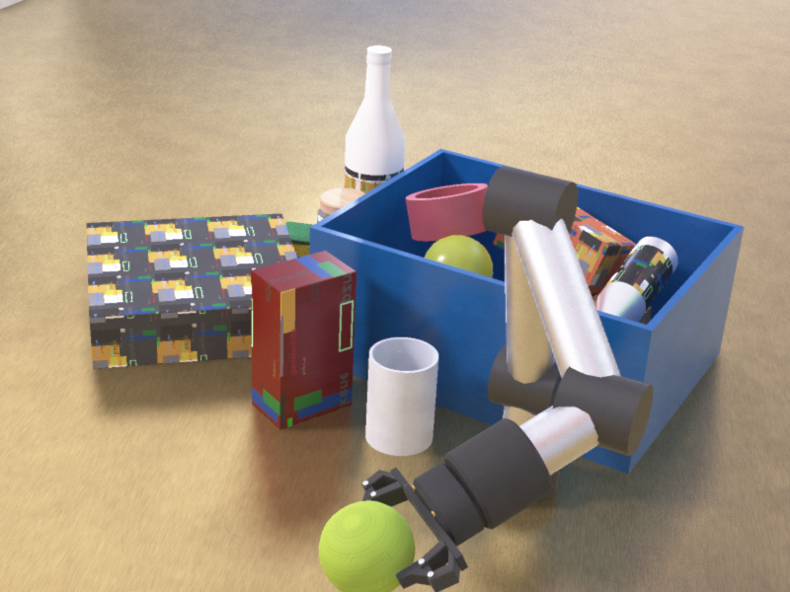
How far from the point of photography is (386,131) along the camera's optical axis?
5.175 feet

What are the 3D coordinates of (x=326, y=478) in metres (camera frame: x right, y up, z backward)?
(-0.069, -0.184, -1.274)

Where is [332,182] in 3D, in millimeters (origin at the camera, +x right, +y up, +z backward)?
(-97, 176, -1952)

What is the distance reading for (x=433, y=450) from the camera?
52.19 inches

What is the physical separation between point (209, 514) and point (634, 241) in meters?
0.627

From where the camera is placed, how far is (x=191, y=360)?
145.9 centimetres

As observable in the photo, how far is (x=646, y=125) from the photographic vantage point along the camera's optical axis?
7.371ft

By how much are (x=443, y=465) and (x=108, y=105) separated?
1414 millimetres

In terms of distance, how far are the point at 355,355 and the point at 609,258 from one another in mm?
307

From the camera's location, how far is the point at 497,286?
1.299m

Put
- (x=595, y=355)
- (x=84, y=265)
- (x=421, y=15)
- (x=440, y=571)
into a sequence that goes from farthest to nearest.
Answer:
(x=421, y=15) → (x=84, y=265) → (x=595, y=355) → (x=440, y=571)

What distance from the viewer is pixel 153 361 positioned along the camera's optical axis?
1.448 m

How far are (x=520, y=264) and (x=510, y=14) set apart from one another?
6.130ft

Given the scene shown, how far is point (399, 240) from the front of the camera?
1.581m

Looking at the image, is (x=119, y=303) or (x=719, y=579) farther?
(x=119, y=303)

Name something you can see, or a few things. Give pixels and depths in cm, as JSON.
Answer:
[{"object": "box", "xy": [302, 337], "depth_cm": 131.0}]

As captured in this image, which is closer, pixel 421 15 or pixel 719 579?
pixel 719 579

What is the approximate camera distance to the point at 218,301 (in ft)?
4.762
